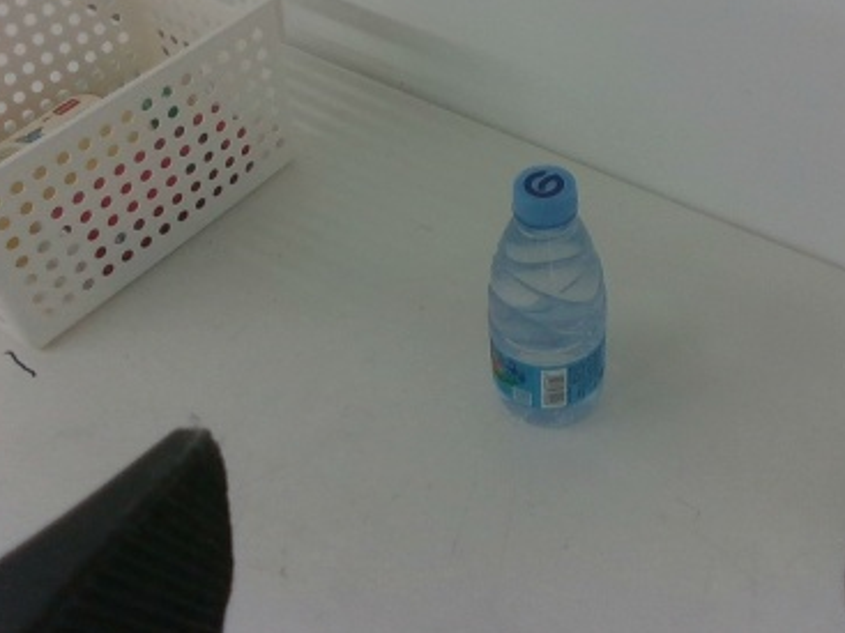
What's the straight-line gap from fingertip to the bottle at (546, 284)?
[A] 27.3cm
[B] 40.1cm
[B]
